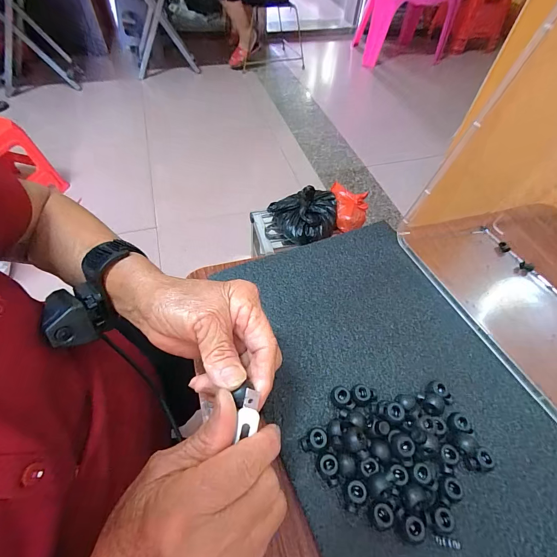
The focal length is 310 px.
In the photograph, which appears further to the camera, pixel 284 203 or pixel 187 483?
pixel 284 203

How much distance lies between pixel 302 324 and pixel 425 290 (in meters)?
0.15

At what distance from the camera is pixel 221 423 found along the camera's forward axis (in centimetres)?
18.1

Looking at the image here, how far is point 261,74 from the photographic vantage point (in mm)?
1912

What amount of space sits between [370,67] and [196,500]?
272.5 cm

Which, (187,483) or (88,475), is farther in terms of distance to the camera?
(88,475)

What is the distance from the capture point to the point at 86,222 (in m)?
0.29

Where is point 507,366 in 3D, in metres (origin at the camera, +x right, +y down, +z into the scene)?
(0.225, 0.087, 0.307)

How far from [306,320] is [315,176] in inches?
45.22

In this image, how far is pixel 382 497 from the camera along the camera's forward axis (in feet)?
0.75

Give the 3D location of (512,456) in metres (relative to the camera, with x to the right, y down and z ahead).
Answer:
(0.196, 0.149, 0.263)

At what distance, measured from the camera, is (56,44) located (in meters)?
1.56

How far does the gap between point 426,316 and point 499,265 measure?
15.7 centimetres

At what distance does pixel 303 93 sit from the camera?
1765 mm

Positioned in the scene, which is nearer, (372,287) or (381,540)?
(381,540)

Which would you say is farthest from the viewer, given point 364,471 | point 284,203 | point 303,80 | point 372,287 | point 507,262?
point 303,80

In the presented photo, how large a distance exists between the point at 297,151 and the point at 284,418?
155.9cm

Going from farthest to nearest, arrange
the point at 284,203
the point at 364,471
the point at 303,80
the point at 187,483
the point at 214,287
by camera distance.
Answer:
1. the point at 303,80
2. the point at 284,203
3. the point at 364,471
4. the point at 214,287
5. the point at 187,483

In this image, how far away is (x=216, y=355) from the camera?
0.675 ft

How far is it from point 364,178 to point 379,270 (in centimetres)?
109.1

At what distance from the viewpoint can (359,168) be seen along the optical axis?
1394 mm

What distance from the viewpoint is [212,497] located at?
0.16 meters

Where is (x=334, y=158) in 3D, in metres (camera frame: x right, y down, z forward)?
(0.262, -0.560, 1.444)
